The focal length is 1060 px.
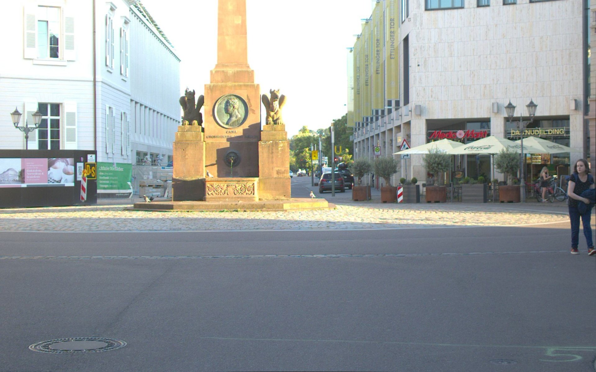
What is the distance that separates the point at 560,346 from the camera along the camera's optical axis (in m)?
9.04

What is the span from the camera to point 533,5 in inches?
2229

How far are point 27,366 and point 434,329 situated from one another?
12.8 ft

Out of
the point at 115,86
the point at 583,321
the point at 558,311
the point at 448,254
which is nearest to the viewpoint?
the point at 583,321

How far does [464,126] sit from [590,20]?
12126 mm

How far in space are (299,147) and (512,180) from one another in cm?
2734

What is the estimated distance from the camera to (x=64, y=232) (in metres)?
23.7

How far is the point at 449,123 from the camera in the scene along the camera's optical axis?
66.1 m

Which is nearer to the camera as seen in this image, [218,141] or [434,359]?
[434,359]

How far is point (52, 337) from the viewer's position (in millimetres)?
9185

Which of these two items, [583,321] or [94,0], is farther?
[94,0]

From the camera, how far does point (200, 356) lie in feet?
27.4

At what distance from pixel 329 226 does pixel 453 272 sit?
9.61 m

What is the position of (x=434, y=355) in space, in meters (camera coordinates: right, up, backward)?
(1.12, -1.39, -8.56)

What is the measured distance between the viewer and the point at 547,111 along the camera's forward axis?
5617cm

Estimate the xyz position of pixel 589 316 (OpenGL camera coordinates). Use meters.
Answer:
(3.02, -1.38, -10.96)

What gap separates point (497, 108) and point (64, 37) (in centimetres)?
2398

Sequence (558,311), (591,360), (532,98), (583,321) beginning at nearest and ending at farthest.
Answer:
1. (591,360)
2. (583,321)
3. (558,311)
4. (532,98)

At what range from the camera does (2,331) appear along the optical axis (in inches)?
373

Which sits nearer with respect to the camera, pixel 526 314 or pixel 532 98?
pixel 526 314

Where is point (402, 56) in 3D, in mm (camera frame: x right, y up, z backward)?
(6489, 7626, -64769)

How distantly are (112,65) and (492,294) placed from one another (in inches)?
1939

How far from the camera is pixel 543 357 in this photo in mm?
8499
